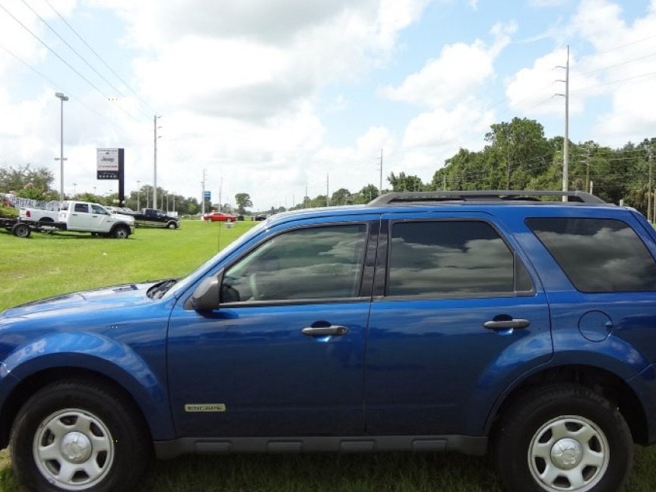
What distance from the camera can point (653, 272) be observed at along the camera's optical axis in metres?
3.24

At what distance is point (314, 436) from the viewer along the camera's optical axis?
3187 mm

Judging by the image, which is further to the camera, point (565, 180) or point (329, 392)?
point (565, 180)

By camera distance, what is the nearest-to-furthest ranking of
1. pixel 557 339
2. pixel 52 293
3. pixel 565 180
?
pixel 557 339 < pixel 52 293 < pixel 565 180

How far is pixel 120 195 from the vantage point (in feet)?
193

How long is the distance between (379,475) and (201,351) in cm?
146

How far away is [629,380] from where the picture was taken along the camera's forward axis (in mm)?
3064

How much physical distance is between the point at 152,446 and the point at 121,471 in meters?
0.21

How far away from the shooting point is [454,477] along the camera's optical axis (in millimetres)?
3582

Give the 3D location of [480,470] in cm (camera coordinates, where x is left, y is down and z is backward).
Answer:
(-102, 150, -368)

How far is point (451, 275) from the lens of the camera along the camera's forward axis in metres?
3.27

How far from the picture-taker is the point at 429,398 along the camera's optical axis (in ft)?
10.2

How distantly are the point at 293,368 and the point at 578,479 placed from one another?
1.74m

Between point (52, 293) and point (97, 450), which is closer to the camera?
point (97, 450)

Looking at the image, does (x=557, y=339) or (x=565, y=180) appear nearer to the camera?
(x=557, y=339)

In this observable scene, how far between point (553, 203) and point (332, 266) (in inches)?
57.8

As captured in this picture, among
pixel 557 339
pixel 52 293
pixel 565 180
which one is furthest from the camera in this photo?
pixel 565 180

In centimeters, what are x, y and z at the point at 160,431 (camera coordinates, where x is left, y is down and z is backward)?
(95, 106, -320)

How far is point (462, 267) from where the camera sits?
3284 millimetres

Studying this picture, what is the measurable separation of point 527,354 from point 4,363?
297 cm

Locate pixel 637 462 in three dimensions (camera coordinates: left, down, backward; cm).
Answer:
(-213, 149, -376)

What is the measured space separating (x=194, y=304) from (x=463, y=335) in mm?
1529

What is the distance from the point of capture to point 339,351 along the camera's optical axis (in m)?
3.11
